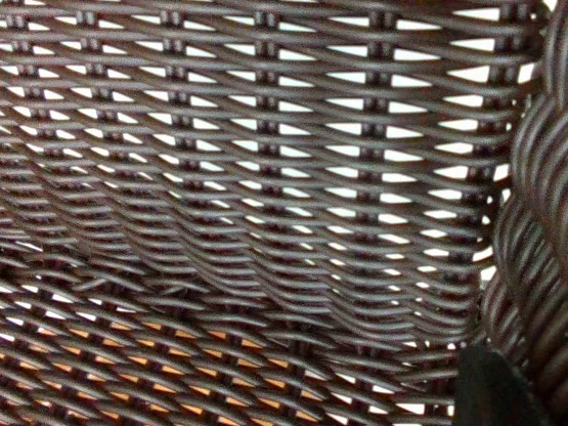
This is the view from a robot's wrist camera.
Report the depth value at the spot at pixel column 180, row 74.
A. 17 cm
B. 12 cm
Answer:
A
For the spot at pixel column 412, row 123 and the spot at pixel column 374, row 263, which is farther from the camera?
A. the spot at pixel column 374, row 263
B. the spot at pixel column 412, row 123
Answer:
A
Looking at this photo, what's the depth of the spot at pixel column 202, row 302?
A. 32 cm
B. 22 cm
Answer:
B
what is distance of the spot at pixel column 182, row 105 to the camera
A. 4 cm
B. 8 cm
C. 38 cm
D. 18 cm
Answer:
D
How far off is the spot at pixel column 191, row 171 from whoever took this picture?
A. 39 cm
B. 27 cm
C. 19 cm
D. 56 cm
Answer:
C
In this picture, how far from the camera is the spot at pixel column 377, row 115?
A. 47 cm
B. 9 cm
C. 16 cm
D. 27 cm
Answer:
C
